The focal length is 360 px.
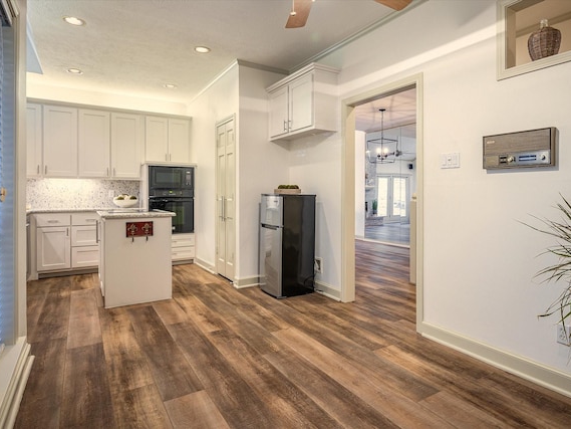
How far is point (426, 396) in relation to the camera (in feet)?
6.67

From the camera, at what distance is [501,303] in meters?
2.36

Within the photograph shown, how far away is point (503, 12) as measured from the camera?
7.58ft

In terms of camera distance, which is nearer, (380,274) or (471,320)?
(471,320)

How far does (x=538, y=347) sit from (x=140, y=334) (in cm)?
288

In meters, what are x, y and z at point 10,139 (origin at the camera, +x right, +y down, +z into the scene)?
(-1.71, -0.47, 2.28)

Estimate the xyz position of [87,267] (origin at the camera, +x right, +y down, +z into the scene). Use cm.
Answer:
(-287, 77, 530)

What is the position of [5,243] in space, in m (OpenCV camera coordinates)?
(-1.69, 0.18, 2.22)

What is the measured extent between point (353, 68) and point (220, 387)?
10.3 feet

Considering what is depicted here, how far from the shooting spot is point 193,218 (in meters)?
5.99

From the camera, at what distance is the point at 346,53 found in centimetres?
377

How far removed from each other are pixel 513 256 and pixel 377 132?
744cm

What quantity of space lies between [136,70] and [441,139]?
159 inches

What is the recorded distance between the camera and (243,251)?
448 centimetres

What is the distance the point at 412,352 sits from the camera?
262 centimetres

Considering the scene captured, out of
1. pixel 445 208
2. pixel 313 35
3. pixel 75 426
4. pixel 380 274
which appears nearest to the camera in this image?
pixel 75 426

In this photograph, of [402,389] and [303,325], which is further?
[303,325]

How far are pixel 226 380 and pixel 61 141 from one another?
4.79 metres

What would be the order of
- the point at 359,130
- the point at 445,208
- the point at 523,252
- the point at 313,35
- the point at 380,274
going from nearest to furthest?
the point at 523,252
the point at 445,208
the point at 313,35
the point at 380,274
the point at 359,130

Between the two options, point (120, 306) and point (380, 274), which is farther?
point (380, 274)

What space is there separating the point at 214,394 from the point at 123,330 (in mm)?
1407

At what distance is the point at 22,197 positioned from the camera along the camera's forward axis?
249 centimetres

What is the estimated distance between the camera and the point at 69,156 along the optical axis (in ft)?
17.9
